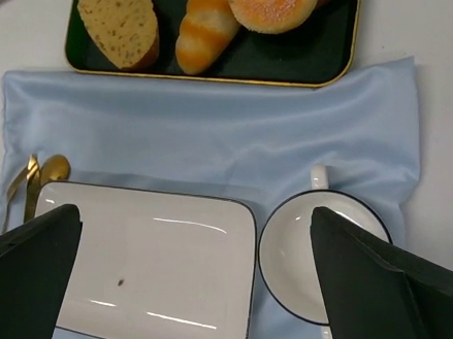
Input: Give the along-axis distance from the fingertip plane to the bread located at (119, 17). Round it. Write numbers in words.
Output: Thirty-two centimetres.
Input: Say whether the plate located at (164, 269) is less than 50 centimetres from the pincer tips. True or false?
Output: True.
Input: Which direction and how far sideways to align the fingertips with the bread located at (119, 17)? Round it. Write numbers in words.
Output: Nine centimetres left.
